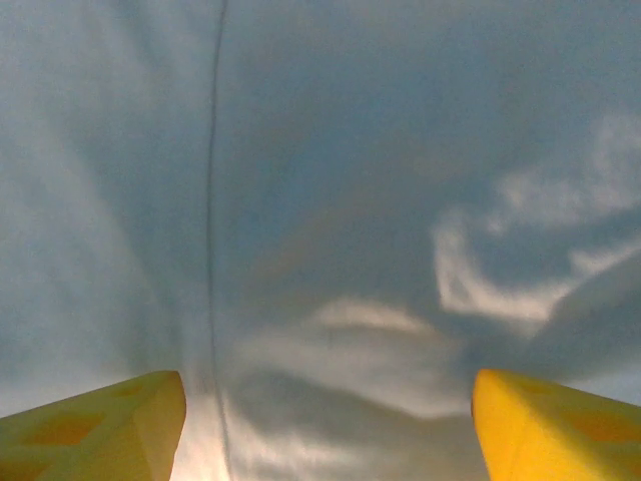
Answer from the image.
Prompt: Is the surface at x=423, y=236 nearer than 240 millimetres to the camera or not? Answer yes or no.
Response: Yes.

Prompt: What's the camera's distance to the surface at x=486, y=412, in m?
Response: The depth is 0.087 metres.

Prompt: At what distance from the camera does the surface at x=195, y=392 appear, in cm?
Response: Close to 11.9 centimetres.

